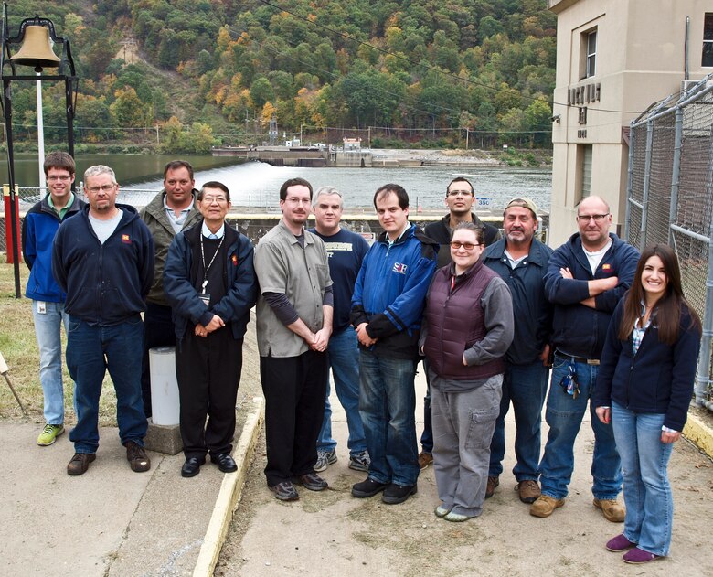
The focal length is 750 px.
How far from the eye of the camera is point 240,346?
499 cm

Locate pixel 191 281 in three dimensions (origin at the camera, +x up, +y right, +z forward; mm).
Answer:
(47, -1051, 4793)

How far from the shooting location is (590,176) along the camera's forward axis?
72.6ft

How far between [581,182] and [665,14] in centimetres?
607

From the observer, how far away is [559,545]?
4316mm

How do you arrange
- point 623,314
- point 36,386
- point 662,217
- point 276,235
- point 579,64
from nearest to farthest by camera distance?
point 623,314 < point 276,235 < point 36,386 < point 662,217 < point 579,64

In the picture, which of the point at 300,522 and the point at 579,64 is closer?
the point at 300,522

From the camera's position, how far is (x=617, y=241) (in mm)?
4508

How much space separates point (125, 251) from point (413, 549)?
2548mm

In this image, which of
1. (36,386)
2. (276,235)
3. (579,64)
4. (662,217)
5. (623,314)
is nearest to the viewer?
(623,314)

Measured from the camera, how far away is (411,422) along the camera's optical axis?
482cm

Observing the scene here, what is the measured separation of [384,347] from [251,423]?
1732mm

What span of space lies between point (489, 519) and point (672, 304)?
5.74ft

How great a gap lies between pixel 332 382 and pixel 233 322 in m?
5.52

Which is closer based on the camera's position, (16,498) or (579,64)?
(16,498)

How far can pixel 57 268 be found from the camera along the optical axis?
4805 millimetres

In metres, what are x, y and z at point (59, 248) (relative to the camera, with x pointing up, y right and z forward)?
(0.26, -1.88, 4.77)

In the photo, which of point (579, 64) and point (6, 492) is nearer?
point (6, 492)

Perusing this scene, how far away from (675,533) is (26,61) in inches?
342

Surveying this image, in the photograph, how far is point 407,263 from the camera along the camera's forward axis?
466 cm

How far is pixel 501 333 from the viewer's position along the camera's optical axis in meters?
4.29

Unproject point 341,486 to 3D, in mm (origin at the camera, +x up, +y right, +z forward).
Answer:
(-1359, -103, 5156)

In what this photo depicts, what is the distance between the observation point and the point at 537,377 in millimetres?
4715
